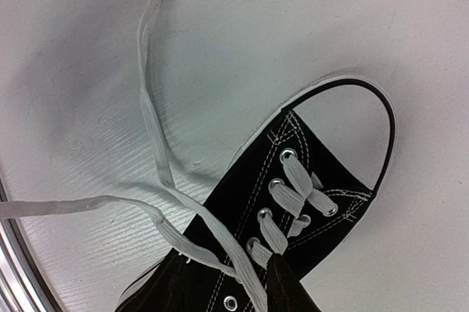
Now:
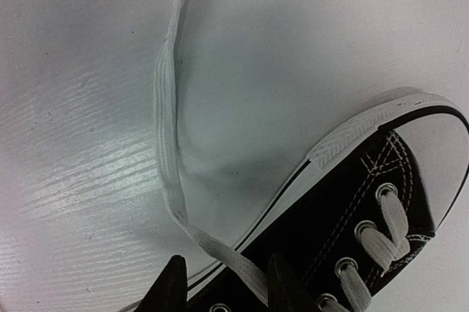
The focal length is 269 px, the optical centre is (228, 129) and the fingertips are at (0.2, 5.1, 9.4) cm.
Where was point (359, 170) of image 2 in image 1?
[266, 143]
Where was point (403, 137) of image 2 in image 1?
[299, 112]
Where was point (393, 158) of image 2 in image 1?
[290, 129]
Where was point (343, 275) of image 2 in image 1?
[262, 221]
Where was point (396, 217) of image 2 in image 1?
[296, 172]
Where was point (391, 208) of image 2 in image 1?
[290, 166]
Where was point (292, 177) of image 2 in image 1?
[234, 160]
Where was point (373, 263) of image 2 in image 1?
[284, 210]
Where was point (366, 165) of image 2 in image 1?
[270, 138]
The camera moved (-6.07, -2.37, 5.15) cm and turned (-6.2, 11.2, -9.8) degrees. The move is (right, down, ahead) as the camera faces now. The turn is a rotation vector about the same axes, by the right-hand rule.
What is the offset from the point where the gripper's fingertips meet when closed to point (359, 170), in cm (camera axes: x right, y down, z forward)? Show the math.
Same point in image 1: (266, 143)
Lens distortion: too large to triangulate
Estimated depth ≈ 9.8 cm
Right of the camera ≈ 5.3 cm
Down from the camera ≈ 1.7 cm
From the fingertips = (right, down, depth) − fingertips = (5.3, 1.7, 9.8) − (0.2, 5.1, 9.4) = (5.1, -3.4, 0.4) cm
Between the fingers? no
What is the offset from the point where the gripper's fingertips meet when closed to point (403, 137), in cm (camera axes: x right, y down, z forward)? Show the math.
Same point in image 1: (299, 112)
Lens distortion: too large to triangulate
Estimated depth ≈ 9.7 cm
Right of the camera ≈ 7.4 cm
Down from the camera ≈ 0.3 cm
From the fingertips = (right, down, depth) − fingertips = (7.4, 0.3, 9.7) − (0.2, 5.1, 9.4) = (7.2, -4.8, 0.3) cm
Between the fingers? no
